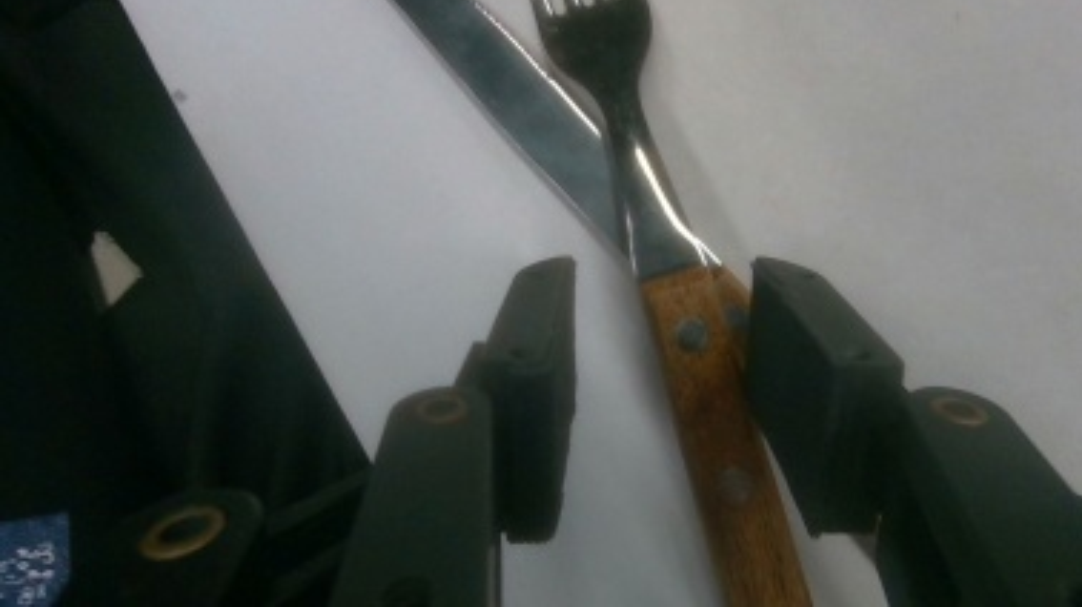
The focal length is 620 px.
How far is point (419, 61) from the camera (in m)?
0.139
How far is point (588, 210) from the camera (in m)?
0.130
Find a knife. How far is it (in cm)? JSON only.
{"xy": [490, 67], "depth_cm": 13.4}
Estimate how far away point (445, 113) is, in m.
0.137
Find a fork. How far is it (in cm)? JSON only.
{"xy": [602, 50], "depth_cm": 13.3}
